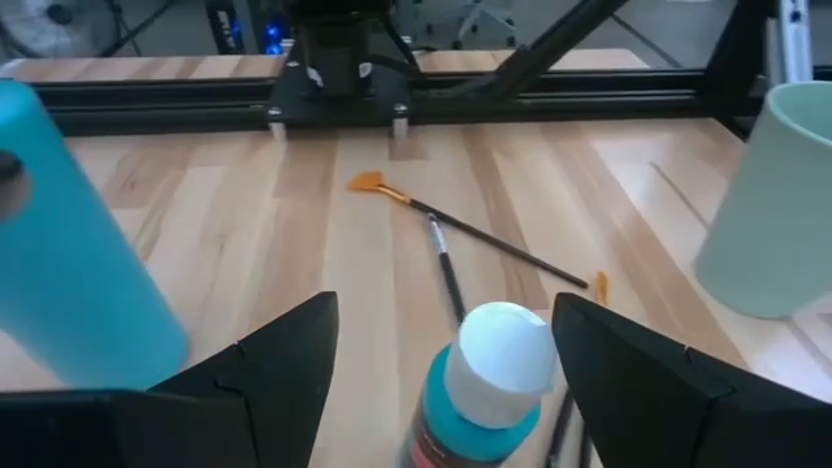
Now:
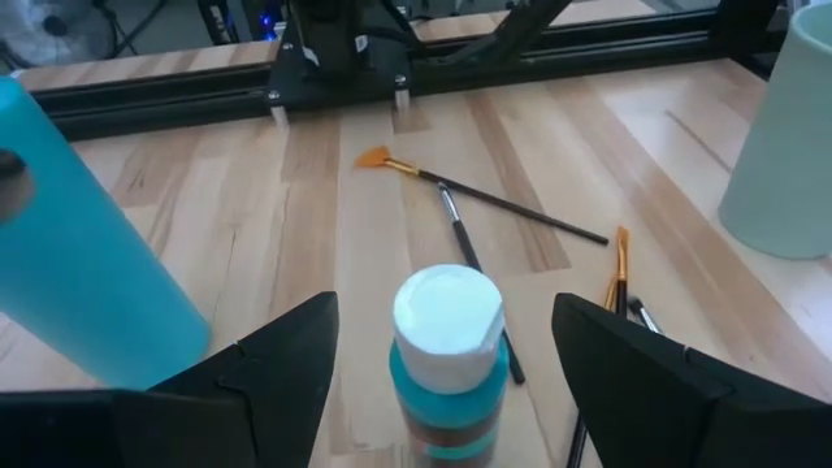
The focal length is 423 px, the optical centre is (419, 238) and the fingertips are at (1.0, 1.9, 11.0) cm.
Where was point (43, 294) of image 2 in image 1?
[31, 296]
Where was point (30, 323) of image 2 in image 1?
[15, 324]
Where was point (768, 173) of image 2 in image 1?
[743, 234]
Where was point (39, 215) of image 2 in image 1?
[38, 217]
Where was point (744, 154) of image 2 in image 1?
[721, 211]
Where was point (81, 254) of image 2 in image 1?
[73, 257]
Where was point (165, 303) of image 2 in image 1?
[149, 311]
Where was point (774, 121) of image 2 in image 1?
[749, 184]
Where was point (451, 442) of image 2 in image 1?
out of view
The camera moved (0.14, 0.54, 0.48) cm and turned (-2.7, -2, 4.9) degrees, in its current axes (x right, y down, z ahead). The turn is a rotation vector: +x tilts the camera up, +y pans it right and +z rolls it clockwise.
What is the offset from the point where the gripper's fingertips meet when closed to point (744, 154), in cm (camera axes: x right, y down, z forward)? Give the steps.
Same point in image 1: (721, 211)
Lens distortion: small, but there's too little parallax to triangulate reliably
Depth ≈ 21.9 cm
Right of the camera ≈ 17.1 cm
Down from the camera ≈ -4.4 cm
From the fingertips = (right, down, depth) - fingertips = (17.1, -4.4, 21.9) - (1.0, 1.9, 11.0) = (16.1, -6.3, 10.9) cm
Is that point where the fingertips would close? no
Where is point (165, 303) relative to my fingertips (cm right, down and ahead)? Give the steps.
Same point in image 1: (149, 311)
Lens distortion: small, but there's too little parallax to triangulate reliably
Depth ≈ 18.1 cm
Right of the camera = (x - centre x) * depth / focal length = (165 - 419) * 18.1 / 423 = -10.9 cm
Down from the camera = (y - centre y) * depth / focal length = (303 - 238) * 18.1 / 423 = 2.8 cm
From the fingertips = (right, down, depth) - fingertips = (-10.9, 2.8, 18.1) - (1.0, 1.9, 11.0) = (-11.9, 0.9, 7.1) cm
Is that point where the fingertips would close? no
